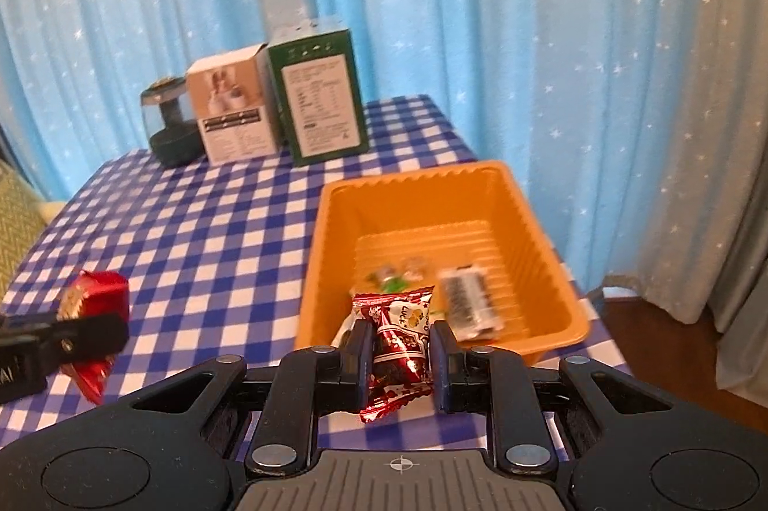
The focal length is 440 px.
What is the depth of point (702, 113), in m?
0.875
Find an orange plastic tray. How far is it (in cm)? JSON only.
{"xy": [460, 214], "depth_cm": 50.4}
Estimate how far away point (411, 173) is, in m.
0.492
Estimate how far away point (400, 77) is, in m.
0.898
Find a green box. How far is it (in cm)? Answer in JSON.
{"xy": [313, 68], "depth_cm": 59.7}
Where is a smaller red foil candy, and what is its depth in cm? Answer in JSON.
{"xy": [400, 378], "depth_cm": 12.9}
